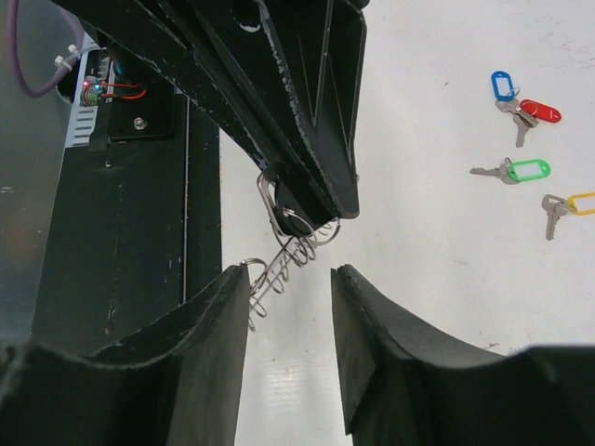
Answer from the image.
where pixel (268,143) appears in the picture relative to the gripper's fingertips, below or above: above
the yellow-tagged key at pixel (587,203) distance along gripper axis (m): 0.204
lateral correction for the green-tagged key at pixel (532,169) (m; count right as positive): 0.260
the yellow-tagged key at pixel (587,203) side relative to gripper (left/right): right
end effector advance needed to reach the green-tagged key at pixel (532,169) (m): 0.242
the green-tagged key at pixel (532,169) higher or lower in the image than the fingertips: higher
